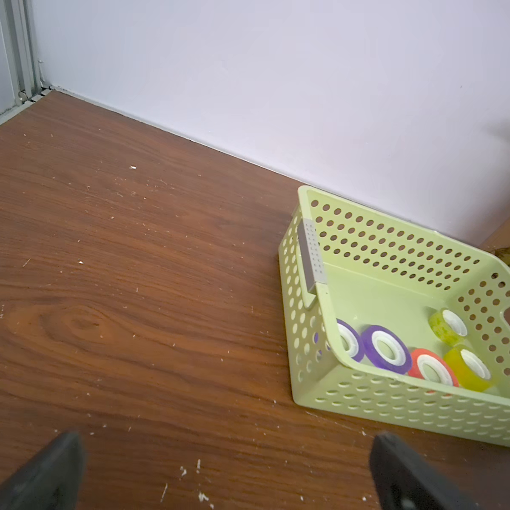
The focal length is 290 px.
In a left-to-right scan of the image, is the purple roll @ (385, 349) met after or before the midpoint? After
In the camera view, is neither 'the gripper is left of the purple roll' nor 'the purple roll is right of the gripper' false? Yes
